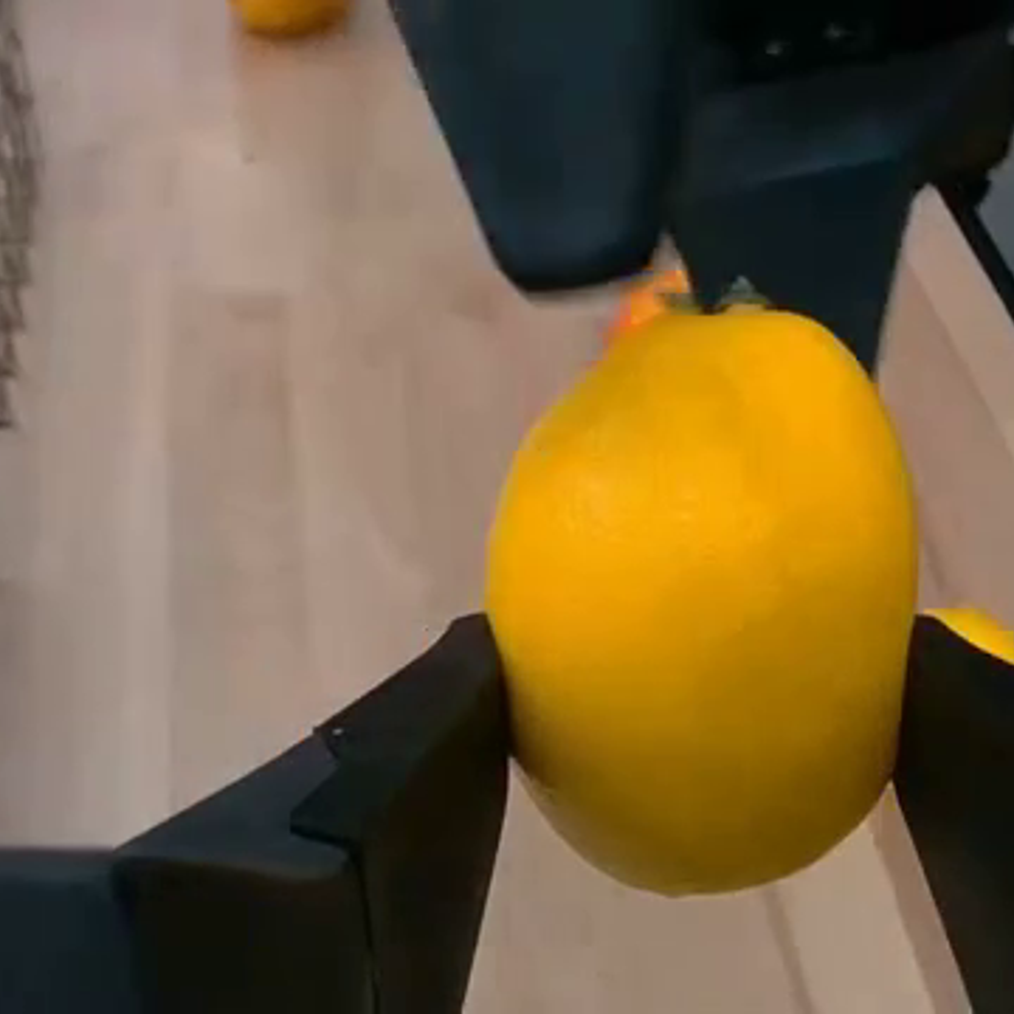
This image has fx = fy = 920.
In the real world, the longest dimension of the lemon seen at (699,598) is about 2.5 inches.
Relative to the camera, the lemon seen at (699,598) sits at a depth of 3.3 inches.
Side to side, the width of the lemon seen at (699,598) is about 1.7 inches.
